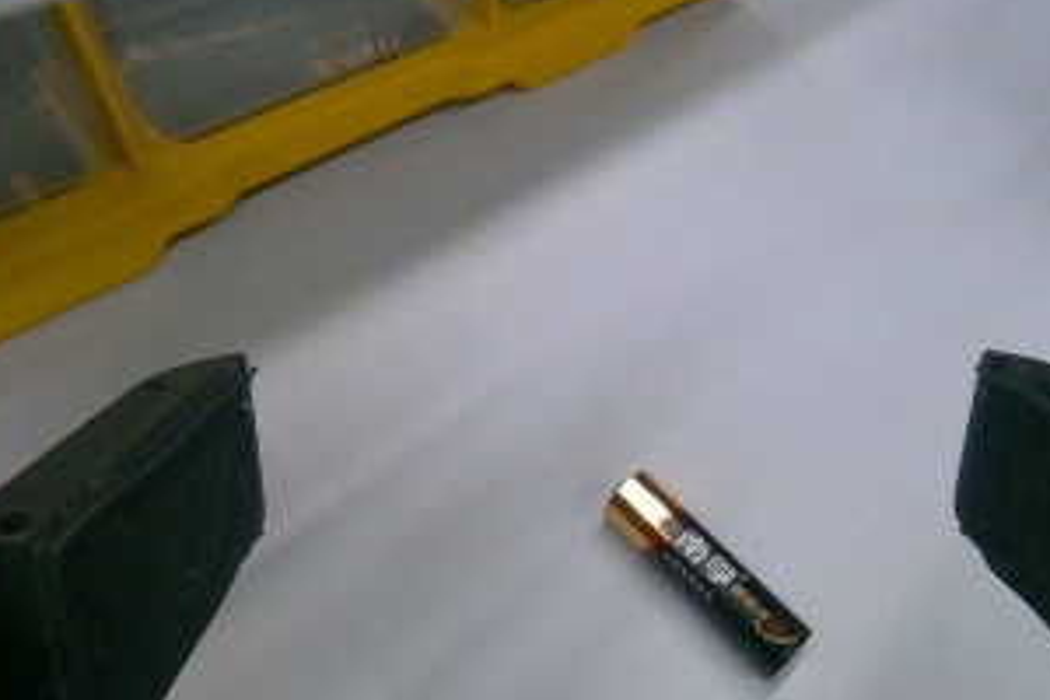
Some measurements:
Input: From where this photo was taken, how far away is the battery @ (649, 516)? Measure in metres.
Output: The battery @ (649, 516) sits about 0.173 metres away.
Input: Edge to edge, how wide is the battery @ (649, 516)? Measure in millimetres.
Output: About 12 millimetres across.
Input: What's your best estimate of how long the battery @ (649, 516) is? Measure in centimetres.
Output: Approximately 5.0 centimetres.
